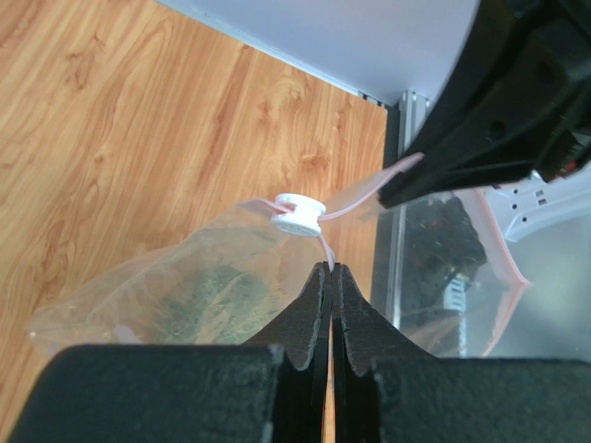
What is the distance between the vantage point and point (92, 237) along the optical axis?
1.466 feet

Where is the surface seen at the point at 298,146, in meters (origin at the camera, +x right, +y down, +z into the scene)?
(0.006, -0.110, 0.590)

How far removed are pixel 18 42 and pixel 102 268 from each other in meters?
0.286

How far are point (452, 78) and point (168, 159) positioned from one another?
0.409 metres

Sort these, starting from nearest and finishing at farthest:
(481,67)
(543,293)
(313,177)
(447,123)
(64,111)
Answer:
(481,67) → (447,123) → (64,111) → (313,177) → (543,293)

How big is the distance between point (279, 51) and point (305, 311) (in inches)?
24.56

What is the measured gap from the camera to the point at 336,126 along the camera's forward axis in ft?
2.069

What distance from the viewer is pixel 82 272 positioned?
43.1 centimetres

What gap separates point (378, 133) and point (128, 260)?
42.8 cm

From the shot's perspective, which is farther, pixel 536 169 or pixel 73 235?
pixel 73 235

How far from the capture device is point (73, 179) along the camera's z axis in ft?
1.511

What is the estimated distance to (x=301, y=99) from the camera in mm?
623

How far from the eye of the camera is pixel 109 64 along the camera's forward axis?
525 mm

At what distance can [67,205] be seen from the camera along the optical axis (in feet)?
1.472

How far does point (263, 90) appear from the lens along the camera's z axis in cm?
60.1

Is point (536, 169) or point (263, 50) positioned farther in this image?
point (263, 50)

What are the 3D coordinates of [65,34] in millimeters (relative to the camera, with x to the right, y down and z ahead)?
(-280, -229, 518)

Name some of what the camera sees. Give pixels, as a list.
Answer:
- zipper (501, 248)
